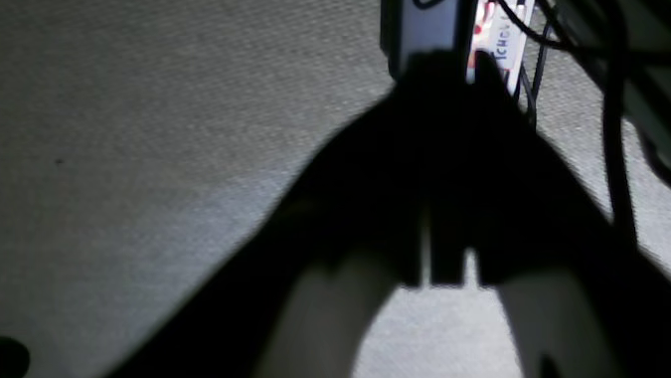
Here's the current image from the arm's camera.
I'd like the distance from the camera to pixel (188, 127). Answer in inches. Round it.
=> Depth: 30 in.
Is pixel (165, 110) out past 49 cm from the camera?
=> yes
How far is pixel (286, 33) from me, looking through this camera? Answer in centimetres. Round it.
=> It's 66 cm away.
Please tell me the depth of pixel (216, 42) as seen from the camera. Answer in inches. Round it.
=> About 27 in from the camera.
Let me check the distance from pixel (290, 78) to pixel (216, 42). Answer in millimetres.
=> About 95 mm, straight-line.
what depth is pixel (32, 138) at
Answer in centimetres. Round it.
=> Looks like 79 cm.
